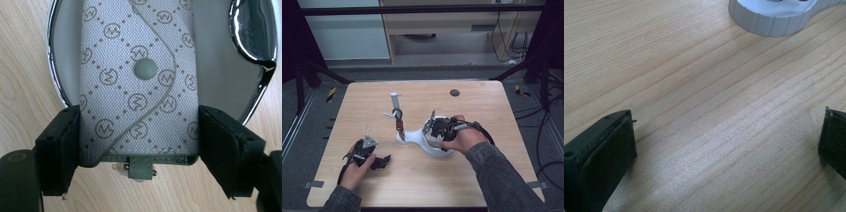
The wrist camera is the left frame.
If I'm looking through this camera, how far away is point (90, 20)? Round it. Its depth is about 0.09m.
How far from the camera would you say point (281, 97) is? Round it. Approximately 0.29m.
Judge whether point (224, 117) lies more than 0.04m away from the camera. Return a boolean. True
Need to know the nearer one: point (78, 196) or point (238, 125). point (238, 125)
